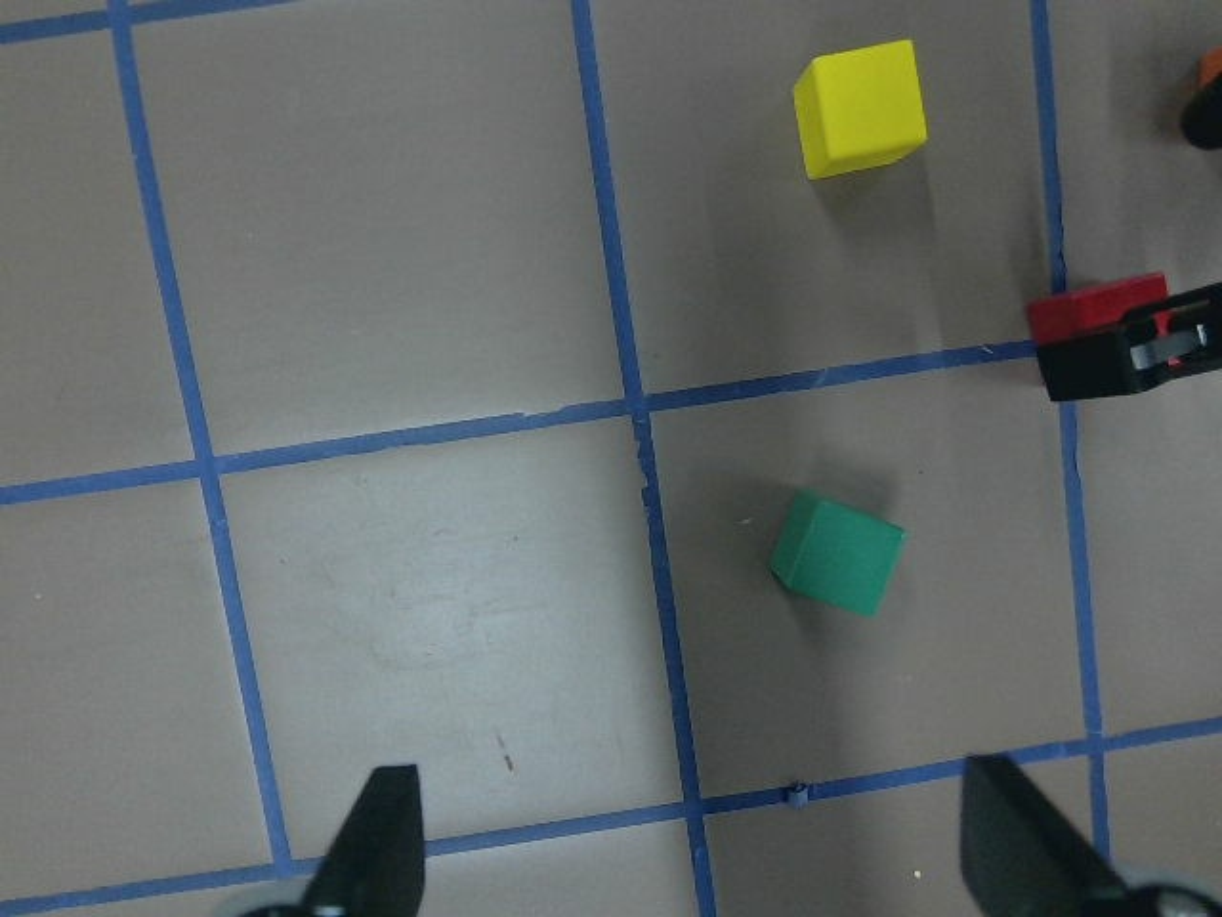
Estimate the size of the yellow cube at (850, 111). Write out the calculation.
Actual size ≈ 5.9 cm
Edges: (798, 121), (920, 98)
Size in the image = √((920 − 798)² + (121 − 98)²) = 124 px
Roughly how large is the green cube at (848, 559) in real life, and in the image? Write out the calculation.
Actual size ≈ 5.8 cm
Edges: (784, 534), (890, 576)
Size in the image = √((890 − 784)² + (576 − 534)²) = 114 px
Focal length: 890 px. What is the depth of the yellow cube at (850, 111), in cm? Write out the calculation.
Distance = focal length × actual size / size in the image = 890 × 5.9 / 124 = 42.3 cm
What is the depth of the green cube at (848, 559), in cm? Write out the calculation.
Distance = focal length × actual size / size in the image = 890 × 5.8 / 114 = 45.3 cm
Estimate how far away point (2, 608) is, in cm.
49.1
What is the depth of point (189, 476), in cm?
48.3
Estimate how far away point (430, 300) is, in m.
0.472
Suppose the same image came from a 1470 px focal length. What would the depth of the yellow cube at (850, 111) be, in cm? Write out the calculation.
Distance = focal length × actual size / size in the image = 1470 × 5.9 / 124 = 69.9 cm
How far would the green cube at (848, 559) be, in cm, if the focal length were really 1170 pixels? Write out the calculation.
Distance = focal length × actual size / size in the image = 1170 × 5.8 / 114 = 59.5 cm
